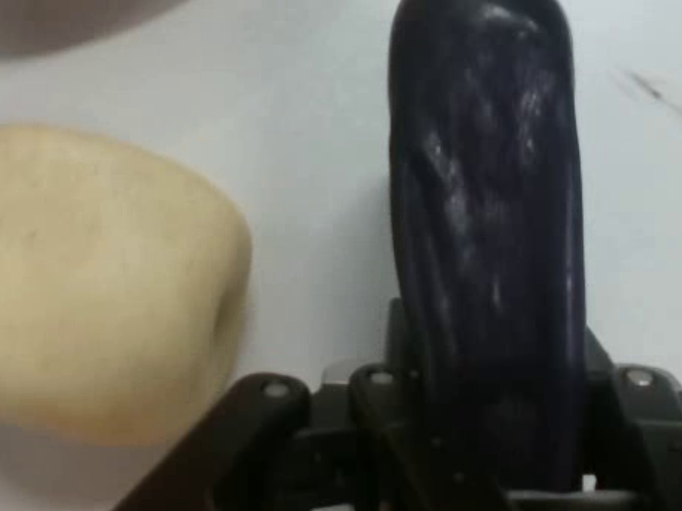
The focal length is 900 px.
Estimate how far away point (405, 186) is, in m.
0.151
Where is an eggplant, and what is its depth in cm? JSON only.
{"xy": [490, 277], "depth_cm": 14.5}
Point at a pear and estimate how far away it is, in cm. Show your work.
Pixel: (58, 277)
Endpoints: (27, 427), (86, 134)
Apparent span = sqrt((86 - 27)^2 + (427 - 134)^2) = 299 px
Actual span: about 6.3 cm
Distance from the camera = focal length * actual span / apparent span = 900 * 6.3 / 299 = 19.0 cm
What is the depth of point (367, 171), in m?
0.249
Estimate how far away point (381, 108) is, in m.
0.252
